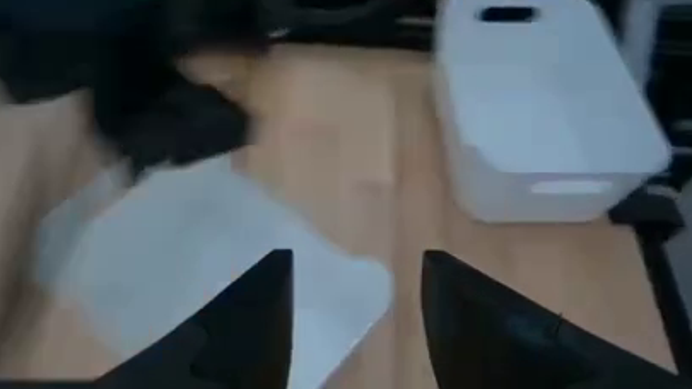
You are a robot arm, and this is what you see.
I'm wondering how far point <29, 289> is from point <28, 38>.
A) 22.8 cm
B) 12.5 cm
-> A
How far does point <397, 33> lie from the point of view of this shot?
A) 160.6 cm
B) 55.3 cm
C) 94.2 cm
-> B
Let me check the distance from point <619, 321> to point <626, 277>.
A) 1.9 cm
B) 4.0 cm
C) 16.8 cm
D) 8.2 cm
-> B
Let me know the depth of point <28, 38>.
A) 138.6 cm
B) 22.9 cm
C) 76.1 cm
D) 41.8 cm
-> B
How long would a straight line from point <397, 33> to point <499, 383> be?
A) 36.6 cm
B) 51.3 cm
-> B
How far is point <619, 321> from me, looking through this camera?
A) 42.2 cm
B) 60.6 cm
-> A
